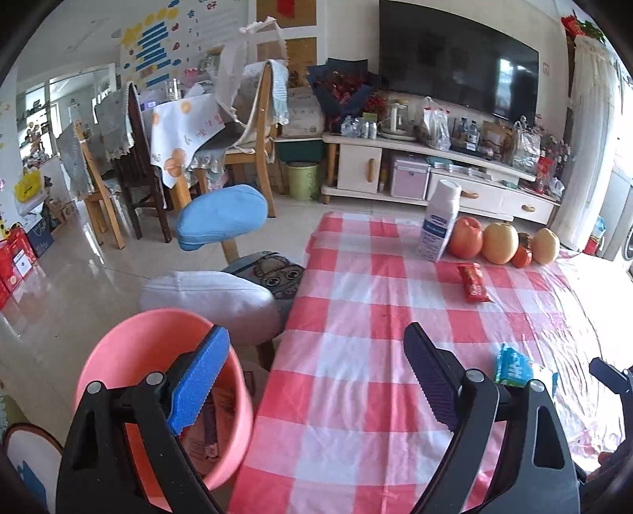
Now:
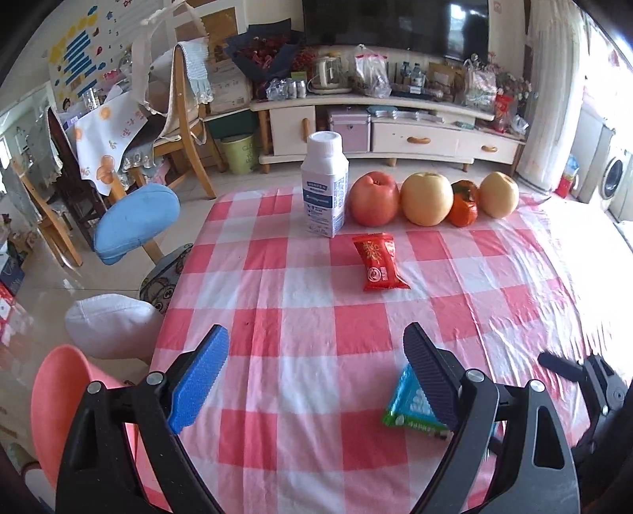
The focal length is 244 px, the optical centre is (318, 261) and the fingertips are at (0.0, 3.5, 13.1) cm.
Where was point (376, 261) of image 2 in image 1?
[474, 281]
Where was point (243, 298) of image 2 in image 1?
[376, 296]
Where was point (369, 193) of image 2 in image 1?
[466, 232]
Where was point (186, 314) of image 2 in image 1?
[322, 303]
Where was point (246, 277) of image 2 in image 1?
[376, 281]
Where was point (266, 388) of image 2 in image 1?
[406, 365]
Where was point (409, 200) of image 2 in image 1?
[489, 242]
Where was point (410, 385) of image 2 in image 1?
[505, 362]
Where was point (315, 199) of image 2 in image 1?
[433, 229]
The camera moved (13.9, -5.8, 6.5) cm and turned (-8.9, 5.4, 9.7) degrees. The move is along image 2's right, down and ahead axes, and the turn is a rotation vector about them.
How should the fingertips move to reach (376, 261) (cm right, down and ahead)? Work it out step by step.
Match in image 1: (474, 281)
Lens distortion: too large to triangulate
Estimated depth ≈ 26.7 cm
Right of the camera ≈ 6.6 cm
Down from the camera ≈ 0.0 cm
Offset = (right, down, depth) − fingertips = (6.6, 0.0, 26.7) − (0.0, 3.5, 13.1) = (6.6, -3.5, 13.6) cm
Between the fingers? no
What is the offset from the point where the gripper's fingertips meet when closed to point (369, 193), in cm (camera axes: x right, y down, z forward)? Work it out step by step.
Match in image 1: (466, 232)
Lens distortion: too large to triangulate
Estimated depth ≈ 30.3 cm
Right of the camera ≈ 6.7 cm
Down from the camera ≈ -8.8 cm
Offset = (right, down, depth) − fingertips = (6.7, -8.8, 30.3) − (0.0, 3.5, 13.1) = (6.7, -12.3, 17.2) cm
Between the fingers? no
